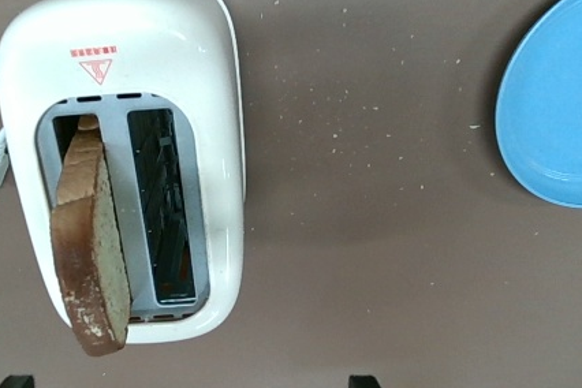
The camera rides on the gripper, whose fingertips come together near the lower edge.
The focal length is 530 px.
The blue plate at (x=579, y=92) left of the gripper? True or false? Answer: false
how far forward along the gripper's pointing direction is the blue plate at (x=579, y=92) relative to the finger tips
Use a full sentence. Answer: Moving straight along its axis, the tool tip reaches the level of the blue plate at (x=579, y=92) after 11.2 in.
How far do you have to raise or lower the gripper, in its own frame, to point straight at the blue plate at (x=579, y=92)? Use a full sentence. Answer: In the gripper frame, the vertical correction needed to align with the blue plate at (x=579, y=92) is 4.6 in up.
